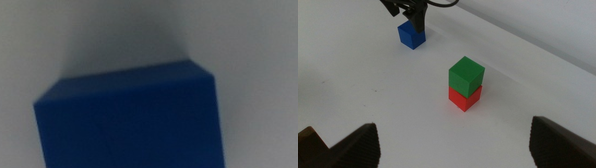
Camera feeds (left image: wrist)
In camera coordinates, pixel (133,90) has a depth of 0.132 m.
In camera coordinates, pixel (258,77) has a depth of 0.183 m.
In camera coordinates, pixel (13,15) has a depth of 0.177 m.
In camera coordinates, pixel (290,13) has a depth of 0.180 m.
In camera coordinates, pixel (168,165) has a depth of 0.136 m.
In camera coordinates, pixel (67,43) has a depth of 0.178 m.
